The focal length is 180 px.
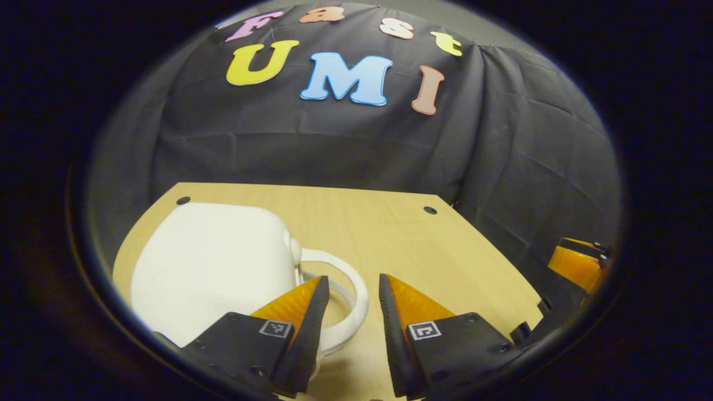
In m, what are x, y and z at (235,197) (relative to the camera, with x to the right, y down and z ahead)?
(-0.449, -0.027, 0.553)

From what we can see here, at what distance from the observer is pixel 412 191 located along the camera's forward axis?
107.2 cm

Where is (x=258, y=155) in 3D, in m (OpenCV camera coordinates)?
(-0.501, -0.282, 0.777)

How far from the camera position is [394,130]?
85.6cm

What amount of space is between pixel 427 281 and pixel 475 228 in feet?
2.640

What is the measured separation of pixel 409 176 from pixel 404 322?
1.021 meters

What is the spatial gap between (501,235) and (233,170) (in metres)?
1.528

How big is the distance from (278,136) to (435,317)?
3.015 ft

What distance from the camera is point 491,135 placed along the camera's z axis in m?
0.792

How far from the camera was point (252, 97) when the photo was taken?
612mm

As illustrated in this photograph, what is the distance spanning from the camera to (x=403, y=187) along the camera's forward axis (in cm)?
104.8

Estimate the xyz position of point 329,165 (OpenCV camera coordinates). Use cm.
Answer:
(-14.0, -22.3, 89.0)

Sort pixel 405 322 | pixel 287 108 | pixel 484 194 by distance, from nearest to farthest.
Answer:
1. pixel 405 322
2. pixel 287 108
3. pixel 484 194

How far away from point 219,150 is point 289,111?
0.450m

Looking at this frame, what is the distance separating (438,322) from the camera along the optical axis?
0.065 meters

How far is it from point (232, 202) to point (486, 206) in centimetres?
131.8

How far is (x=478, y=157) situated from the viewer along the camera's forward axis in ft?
2.854

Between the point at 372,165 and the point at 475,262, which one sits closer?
the point at 475,262

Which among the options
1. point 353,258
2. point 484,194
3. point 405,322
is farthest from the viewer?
point 484,194

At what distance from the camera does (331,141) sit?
0.826 meters

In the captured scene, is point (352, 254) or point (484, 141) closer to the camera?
point (352, 254)

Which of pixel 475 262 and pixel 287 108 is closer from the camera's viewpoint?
pixel 475 262

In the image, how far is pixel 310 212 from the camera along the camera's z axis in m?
0.563
